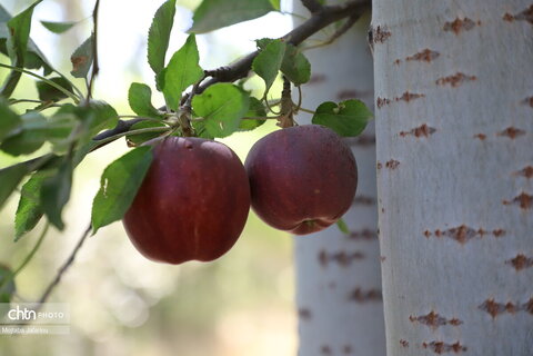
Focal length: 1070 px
Checking: how far is the dark bark marking seen at (463, 234) from my camera right now?
~63.2 centimetres
Checking: how far is the green leaf seen at (120, 186) from my camera right now?
~63.1 centimetres
Give the depth of the apple seen at (189, 201) relative to the camera.
~65.6 centimetres
How far does the green leaf seen at (120, 186) sit from the dark bark marking seen at (463, 234)?
~20.5 centimetres
Judge whether the pair of apples lies more than 30 centimetres away from the camera. True or false?
true
what depth is the surface at (478, 174) at
~63.2 centimetres
